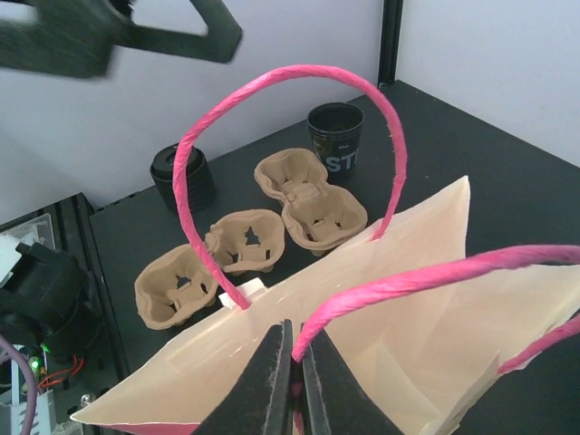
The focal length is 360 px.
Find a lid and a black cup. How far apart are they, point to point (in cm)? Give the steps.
Lid: at (164, 163), depth ≈ 55.3 cm
Black cup: at (335, 138), depth ≈ 53.0 cm
Offset across the image ≈ 26.6 cm
Depth offset = 55.3 − 53.0 = 2.3 cm
Total distance = √(offset across the image² + depth offset²) = √(26.6² + 2.3²) = 26.7 cm
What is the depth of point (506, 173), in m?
0.574
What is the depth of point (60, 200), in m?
0.649
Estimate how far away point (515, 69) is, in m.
0.604
